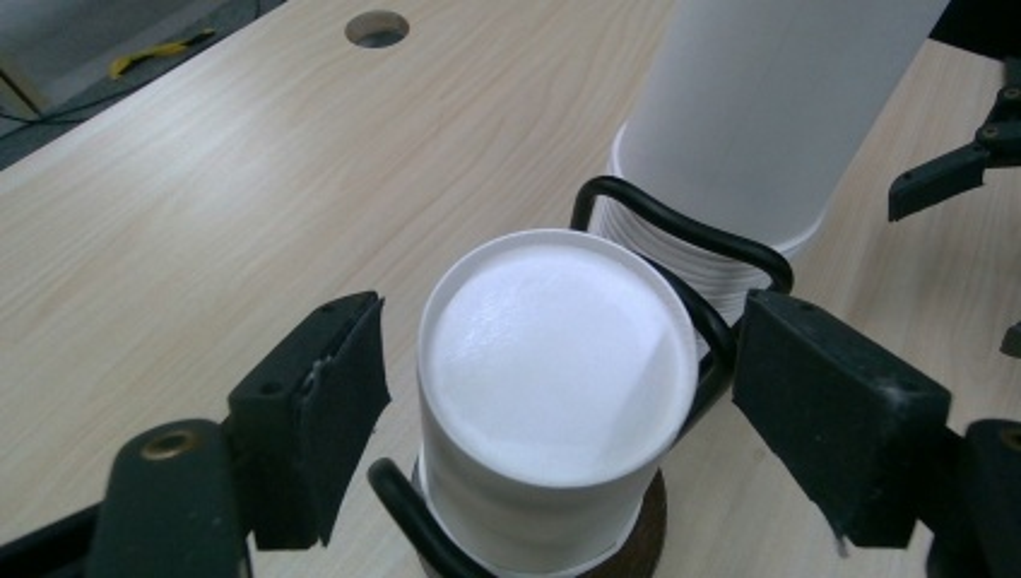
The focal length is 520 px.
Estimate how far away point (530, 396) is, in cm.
10.4
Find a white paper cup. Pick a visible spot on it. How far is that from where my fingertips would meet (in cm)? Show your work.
Where the fingertips would meet: pixel (558, 319), depth: about 11.2 cm
White paper cup: pixel (557, 364), depth: about 10.8 cm
Forward = object depth - fingertip depth = 10.8 - 11.2 = -0.4 cm
Right of the fingertips: about -0.1 cm
Down from the fingertips: about 0.9 cm
Straight-line distance = sqrt(forward^2 + right^2 + down^2) = sqrt((-0.4)^2 + (-0.1)^2 + 0.9^2) = 1.0 cm
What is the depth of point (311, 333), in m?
0.083
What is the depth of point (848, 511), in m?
0.071
